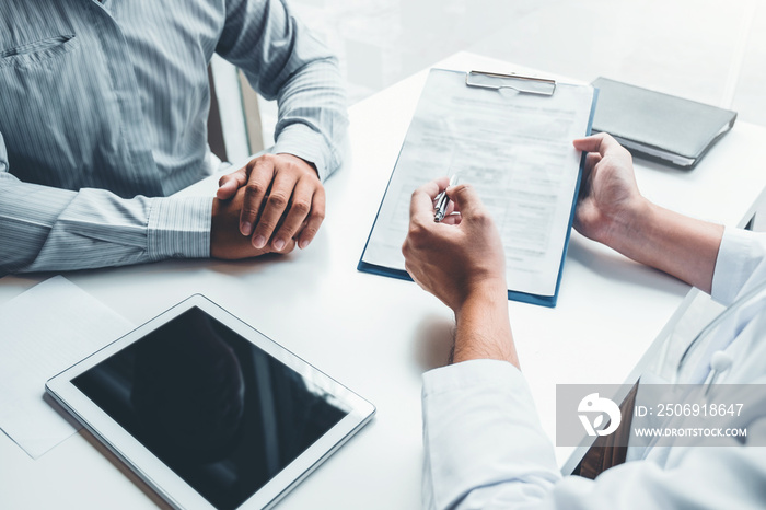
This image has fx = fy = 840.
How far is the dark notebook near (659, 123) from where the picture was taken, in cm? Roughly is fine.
119 centimetres
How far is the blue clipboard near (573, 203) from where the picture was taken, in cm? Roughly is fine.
100 centimetres
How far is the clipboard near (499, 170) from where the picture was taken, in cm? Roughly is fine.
104 centimetres
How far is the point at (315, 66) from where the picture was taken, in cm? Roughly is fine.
131 centimetres
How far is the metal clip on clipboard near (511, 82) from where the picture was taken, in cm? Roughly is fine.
112 centimetres
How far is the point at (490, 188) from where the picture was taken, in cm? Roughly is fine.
103 centimetres
